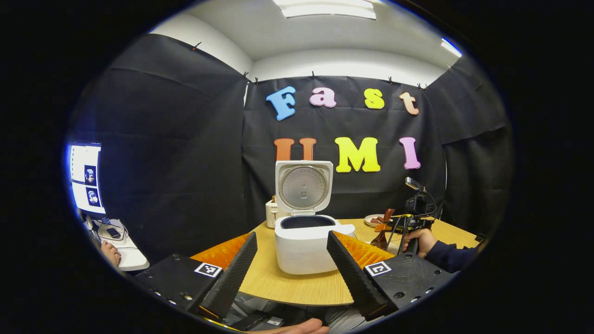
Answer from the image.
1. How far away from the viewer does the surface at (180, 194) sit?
approx. 58.9 centimeters
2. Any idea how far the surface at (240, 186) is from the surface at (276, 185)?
approx. 56.9 centimeters
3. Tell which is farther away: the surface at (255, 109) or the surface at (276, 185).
the surface at (255, 109)
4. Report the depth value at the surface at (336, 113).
approx. 100.5 centimeters
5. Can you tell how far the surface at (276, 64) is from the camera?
approx. 124.8 centimeters
